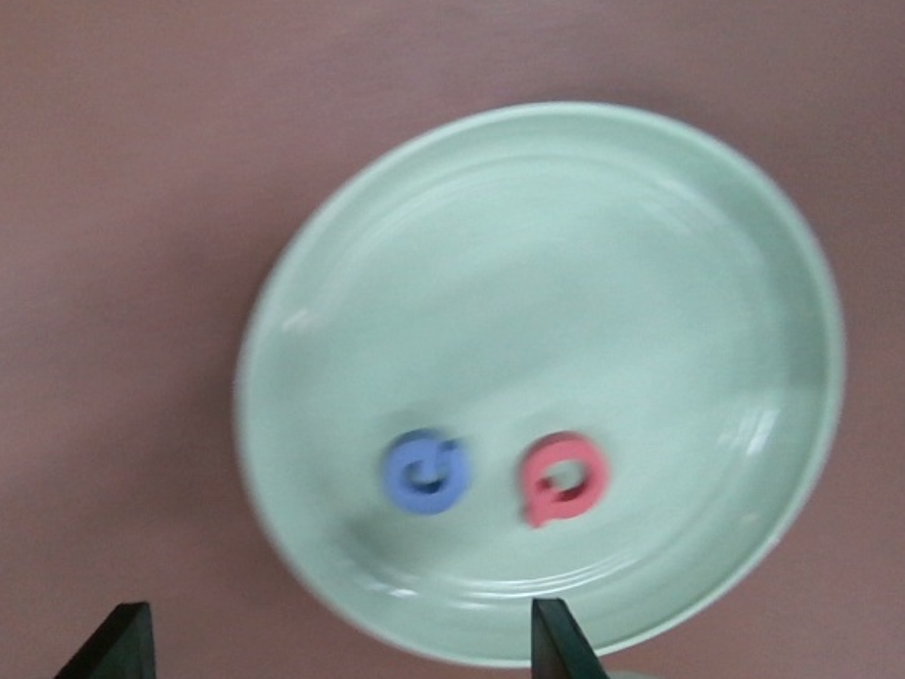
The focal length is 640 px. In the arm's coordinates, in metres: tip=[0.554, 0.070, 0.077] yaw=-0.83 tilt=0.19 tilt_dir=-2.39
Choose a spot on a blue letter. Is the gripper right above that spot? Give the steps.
Blue letter: pixel (426, 471)
Going straight down, the gripper lands at: (352, 475)
Error right in the image ≈ 0.026 m
Error up in the image ≈ 0.003 m
Image right, in the arm's axes = (cos(yaw), sin(yaw)) = (cos(-0.83), sin(-0.83)) = (0.675, -0.738)
Image up, in the arm's axes = (-sin(yaw), cos(yaw)) = (0.738, 0.675)
Move = error right * image right + error up * image up = 0.026 * (0.675, -0.738) + 0.003 * (0.738, 0.675) = (0.020, -0.017) m
New position = tip + move = (0.554, 0.070) + (0.020, -0.017) = (0.574, 0.053) m
Distance to move = sqrt(0.020^2 + (-0.017)^2) = 0.026 m
Lined up (within 0.02 m)? 0.026 >= 0.02, so no
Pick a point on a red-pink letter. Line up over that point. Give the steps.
Red-pink letter: pixel (563, 479)
Going straight down, the gripper lands at: (352, 475)
Error right in the image ≈ 0.078 m
Error up in the image ≈ -0.004 m
Image right, in the arm's axes = (cos(yaw), sin(yaw)) = (cos(-0.83), sin(-0.83)) = (0.675, -0.738)
Image up, in the arm's axes = (-sin(yaw), cos(yaw)) = (0.738, 0.675)
Move = error right * image right + error up * image up = 0.078 * (0.675, -0.738) + (-0.004) * (0.738, 0.675) = (0.050, -0.060) m
New position = tip + move = (0.554, 0.070) + (0.050, -0.060) = (0.604, 0.010) m
Distance to move = sqrt(0.050^2 + (-0.060)^2) = 0.078 m
Lined up before the move (within 0.02 m)? 0.078 >= 0.02, so no
